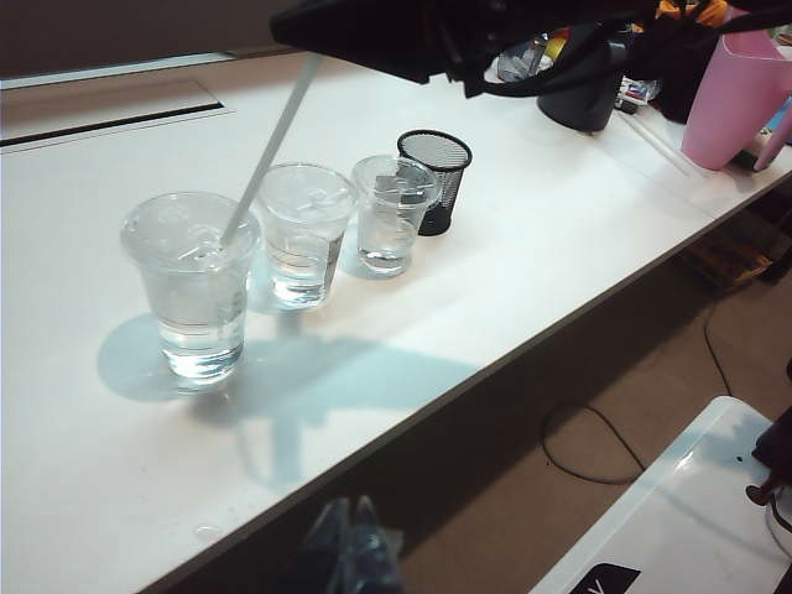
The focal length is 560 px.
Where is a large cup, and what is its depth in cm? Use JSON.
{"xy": [193, 277], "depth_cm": 39.1}
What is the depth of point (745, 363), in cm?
182.8
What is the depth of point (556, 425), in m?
1.50
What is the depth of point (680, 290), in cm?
204.8
